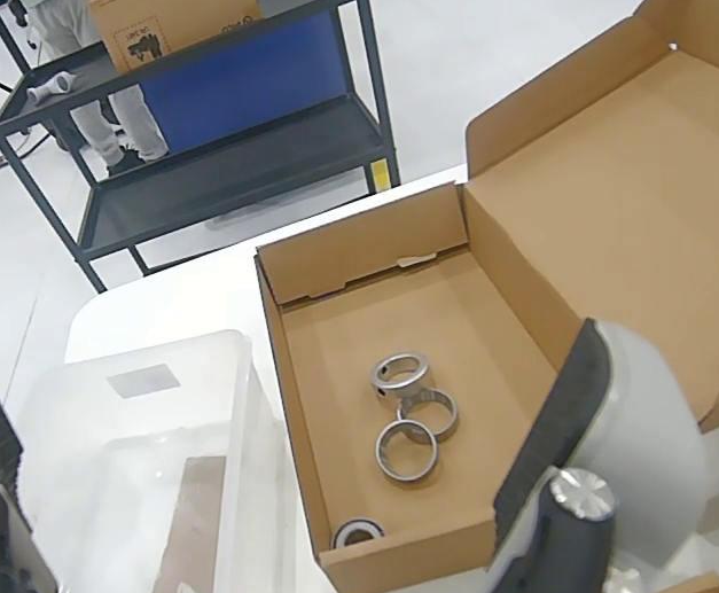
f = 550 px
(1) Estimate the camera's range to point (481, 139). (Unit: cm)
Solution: Maybe 53.6 cm.
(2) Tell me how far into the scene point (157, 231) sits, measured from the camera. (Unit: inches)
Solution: Maybe 52.2 in.
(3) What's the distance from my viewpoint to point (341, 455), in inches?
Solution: Approximately 17.3 in.
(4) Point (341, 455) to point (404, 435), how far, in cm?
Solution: Around 5.2 cm, point to point.
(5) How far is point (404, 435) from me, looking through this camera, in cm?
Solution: 44.2 cm or so.
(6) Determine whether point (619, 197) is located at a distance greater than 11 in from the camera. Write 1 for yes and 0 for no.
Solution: 1
